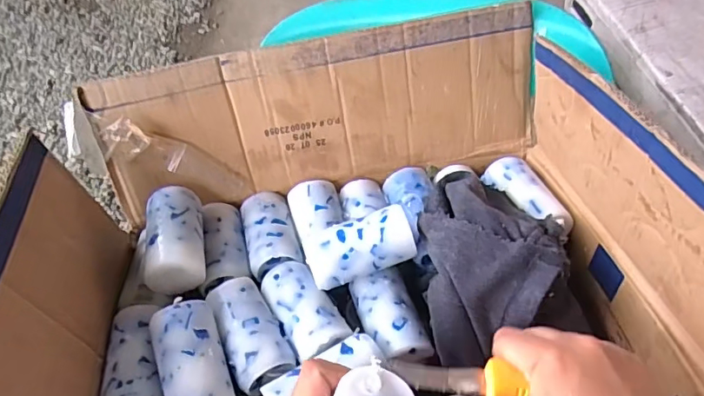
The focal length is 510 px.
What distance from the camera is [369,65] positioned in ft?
1.592

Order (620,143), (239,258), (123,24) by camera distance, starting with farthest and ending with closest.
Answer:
(123,24) > (239,258) > (620,143)

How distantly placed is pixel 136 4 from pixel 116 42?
11.05 inches

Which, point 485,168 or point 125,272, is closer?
point 125,272

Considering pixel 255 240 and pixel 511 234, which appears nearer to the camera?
pixel 511 234

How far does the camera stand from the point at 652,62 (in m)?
0.465

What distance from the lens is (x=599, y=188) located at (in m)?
0.432

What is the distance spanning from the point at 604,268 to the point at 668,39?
22.4 cm

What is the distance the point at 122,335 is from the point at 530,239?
0.345m

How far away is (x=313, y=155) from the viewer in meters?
0.522

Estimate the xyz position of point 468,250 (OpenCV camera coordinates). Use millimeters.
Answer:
(95, 43, 415)

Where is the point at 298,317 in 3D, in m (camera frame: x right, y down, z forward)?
(-0.045, 0.101, 0.430)

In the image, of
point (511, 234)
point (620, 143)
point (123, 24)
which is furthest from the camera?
point (123, 24)

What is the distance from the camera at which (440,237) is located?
42.8 centimetres

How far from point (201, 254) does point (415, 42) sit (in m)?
0.278

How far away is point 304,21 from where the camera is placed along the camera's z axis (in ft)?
1.709

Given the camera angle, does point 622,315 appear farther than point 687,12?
No

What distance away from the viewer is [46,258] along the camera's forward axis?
1.251 ft

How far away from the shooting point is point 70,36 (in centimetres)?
200.8

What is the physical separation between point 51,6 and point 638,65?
2438 millimetres

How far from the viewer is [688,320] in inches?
14.50

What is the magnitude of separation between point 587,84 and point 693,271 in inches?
6.01

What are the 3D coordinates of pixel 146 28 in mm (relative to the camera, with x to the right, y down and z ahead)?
(-814, -673, 2020)
